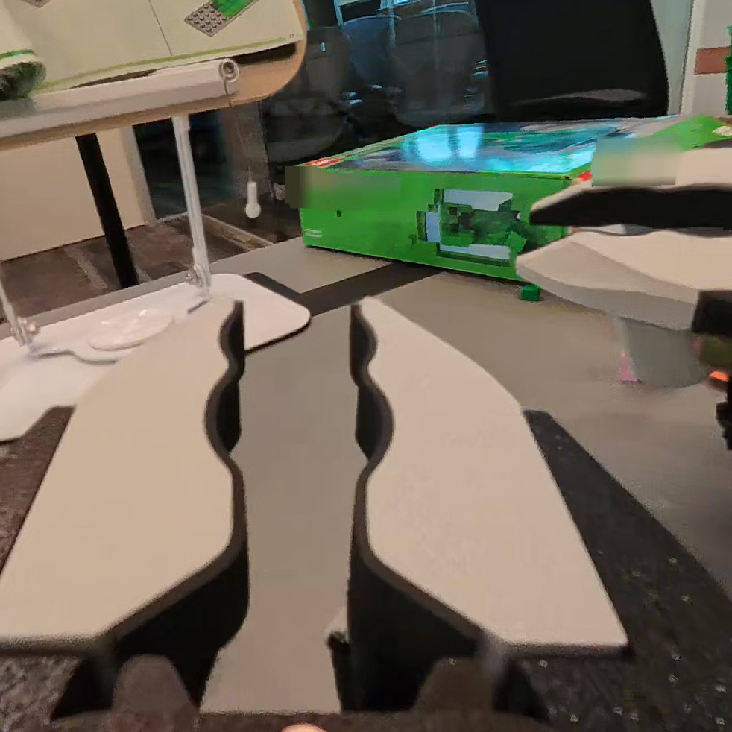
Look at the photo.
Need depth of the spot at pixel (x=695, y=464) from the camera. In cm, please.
~25.9 cm.
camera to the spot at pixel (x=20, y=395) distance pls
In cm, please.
~35.7 cm.
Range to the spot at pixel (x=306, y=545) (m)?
~0.234 m.
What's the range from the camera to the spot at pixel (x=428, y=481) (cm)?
~8.4 cm.
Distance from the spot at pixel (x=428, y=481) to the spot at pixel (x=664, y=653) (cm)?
~3.1 cm.
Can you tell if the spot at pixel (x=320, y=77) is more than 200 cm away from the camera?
Yes.
